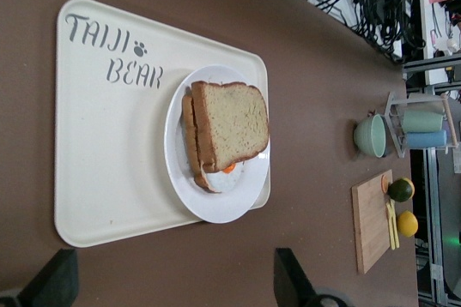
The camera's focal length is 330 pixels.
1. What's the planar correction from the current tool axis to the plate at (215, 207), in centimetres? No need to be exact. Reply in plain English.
The in-plane displacement from the gripper axis to the plate at (215, 207) amounts to 3 cm to the right and 8 cm down.
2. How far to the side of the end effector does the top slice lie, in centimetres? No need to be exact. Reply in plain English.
Centering the tool tip on the top slice calls for a sideways translation of 5 cm to the right.
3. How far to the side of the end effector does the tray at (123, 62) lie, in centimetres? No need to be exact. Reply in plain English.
Centering the tool tip on the tray at (123, 62) calls for a sideways translation of 8 cm to the left.
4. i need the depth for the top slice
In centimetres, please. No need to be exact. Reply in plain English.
In this image, the depth of the top slice is roughly 44 cm.
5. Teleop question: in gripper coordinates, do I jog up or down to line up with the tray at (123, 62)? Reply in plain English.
For pointing at the tray at (123, 62), the required vertical shift in the tool frame is up.
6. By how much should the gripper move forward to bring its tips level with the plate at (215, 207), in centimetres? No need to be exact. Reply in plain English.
To be level with the plate at (215, 207), the gripper must still advance 31 cm.
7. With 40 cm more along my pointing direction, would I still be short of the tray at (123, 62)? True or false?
false
